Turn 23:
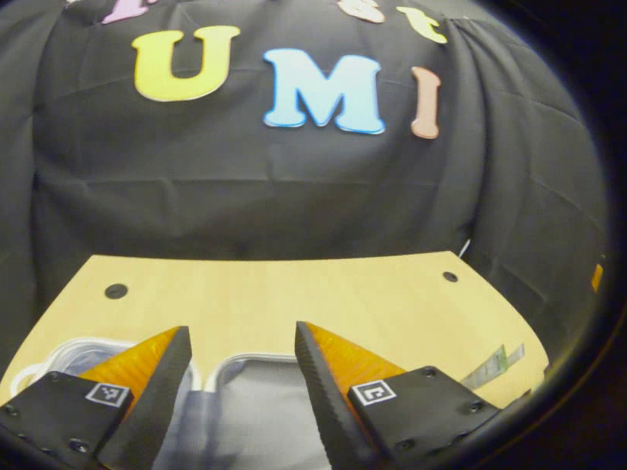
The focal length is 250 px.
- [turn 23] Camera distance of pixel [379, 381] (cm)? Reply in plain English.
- 7.6 centimeters.
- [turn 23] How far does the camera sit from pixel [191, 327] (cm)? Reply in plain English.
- Roughly 39.2 centimeters.
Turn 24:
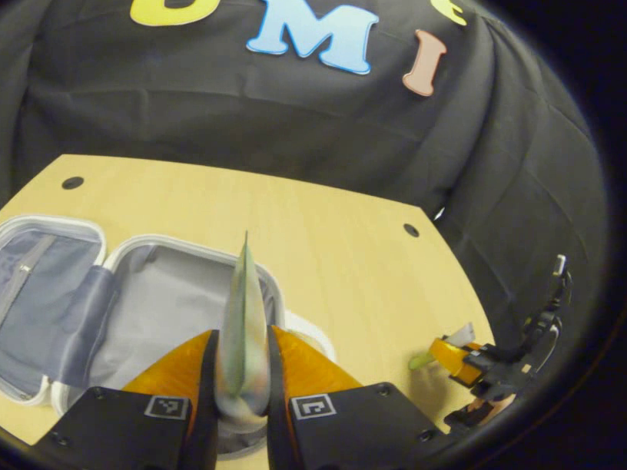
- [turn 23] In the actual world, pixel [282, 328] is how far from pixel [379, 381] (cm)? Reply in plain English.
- 40.7 centimeters
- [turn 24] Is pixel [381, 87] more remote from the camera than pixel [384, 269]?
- yes
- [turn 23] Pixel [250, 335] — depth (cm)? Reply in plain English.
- Roughly 41.1 centimeters.
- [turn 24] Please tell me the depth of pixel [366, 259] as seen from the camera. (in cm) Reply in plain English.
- Maybe 55.5 centimeters.
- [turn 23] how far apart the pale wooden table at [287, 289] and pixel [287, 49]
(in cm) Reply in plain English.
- My estimate is 86.0 centimeters.
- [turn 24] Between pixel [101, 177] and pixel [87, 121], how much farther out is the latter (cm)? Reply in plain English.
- Just about 8.3 centimeters.
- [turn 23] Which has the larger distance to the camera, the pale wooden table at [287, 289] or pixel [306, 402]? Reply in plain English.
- The pale wooden table at [287, 289] is deeper.
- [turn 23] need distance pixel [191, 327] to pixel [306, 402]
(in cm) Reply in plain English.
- Roughly 26.3 centimeters in a straight line.
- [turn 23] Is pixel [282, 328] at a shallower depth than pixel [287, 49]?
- yes
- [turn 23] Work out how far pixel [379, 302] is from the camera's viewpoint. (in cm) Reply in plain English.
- I'd say 57.2 centimeters.
